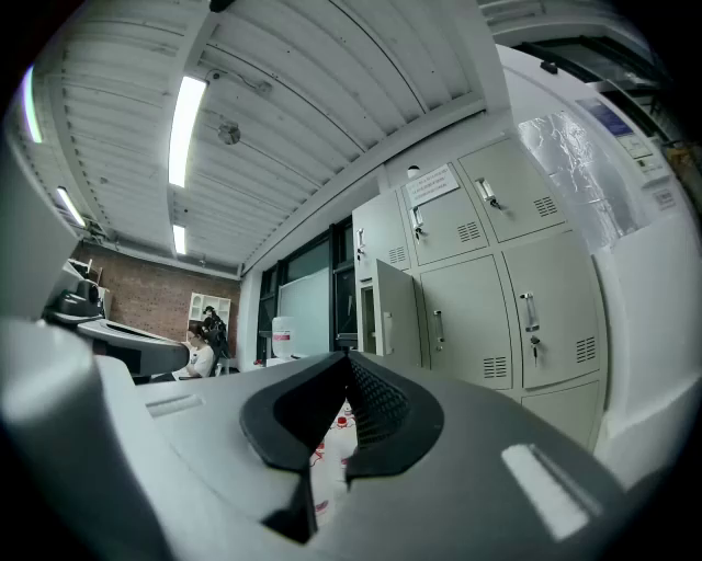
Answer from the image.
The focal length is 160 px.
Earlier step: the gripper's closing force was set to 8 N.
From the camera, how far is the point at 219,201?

1.97 m

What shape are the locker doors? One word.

Rectangular

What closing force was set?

8 N

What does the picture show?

A fisheye view from a gripper shows a room with grey metal lockers, a ribbed white ceiling with strip lights, and a person in the background.

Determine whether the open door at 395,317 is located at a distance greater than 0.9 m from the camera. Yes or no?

no

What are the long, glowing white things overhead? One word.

Lights

